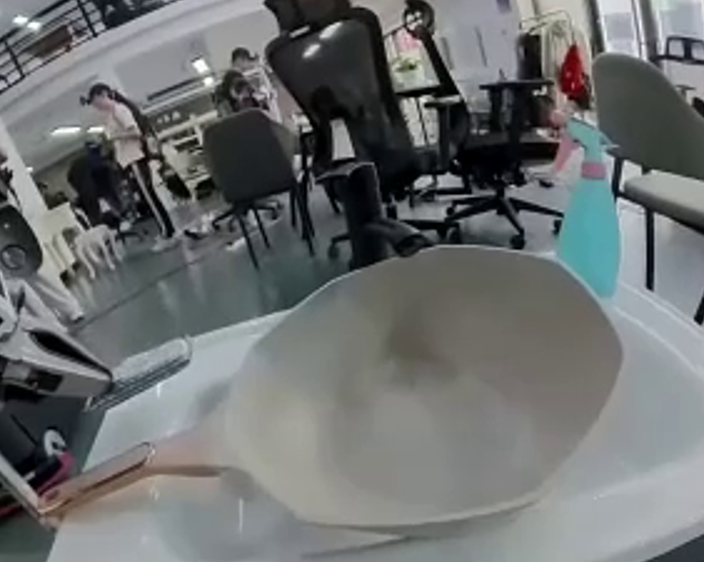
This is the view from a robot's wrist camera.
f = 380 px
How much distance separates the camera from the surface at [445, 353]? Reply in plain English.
The surface at [445, 353] is at a depth of 41.8 centimetres.
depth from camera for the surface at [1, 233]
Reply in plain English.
The estimated depth of the surface at [1, 233] from the camera is 157.1 centimetres.
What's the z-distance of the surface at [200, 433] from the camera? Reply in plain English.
The camera sees the surface at [200, 433] at a depth of 28.6 centimetres.
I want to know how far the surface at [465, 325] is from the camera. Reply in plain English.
The depth at the surface at [465, 325] is 41.2 centimetres.
